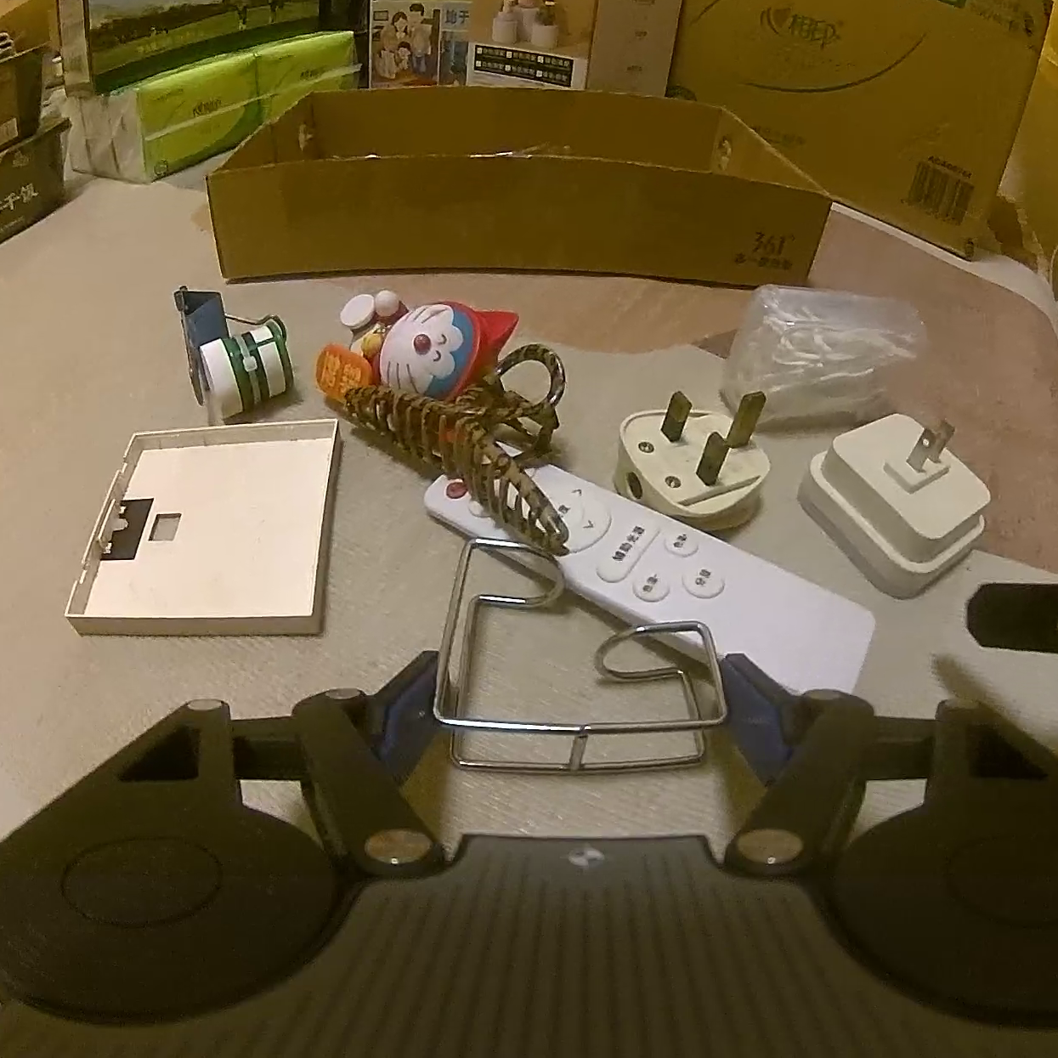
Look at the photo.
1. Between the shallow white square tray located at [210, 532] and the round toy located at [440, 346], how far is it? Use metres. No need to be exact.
Roughly 0.10 metres in a straight line.
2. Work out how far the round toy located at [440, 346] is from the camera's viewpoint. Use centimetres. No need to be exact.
Roughly 21 centimetres from the viewpoint.
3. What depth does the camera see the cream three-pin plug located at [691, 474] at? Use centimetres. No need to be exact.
Looks like 21 centimetres.
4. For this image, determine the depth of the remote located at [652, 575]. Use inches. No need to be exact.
7 inches, roughly.
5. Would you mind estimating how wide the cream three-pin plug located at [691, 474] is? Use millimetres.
I'd put it at 53 millimetres.
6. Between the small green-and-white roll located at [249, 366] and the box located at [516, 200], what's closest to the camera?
The small green-and-white roll is in front.
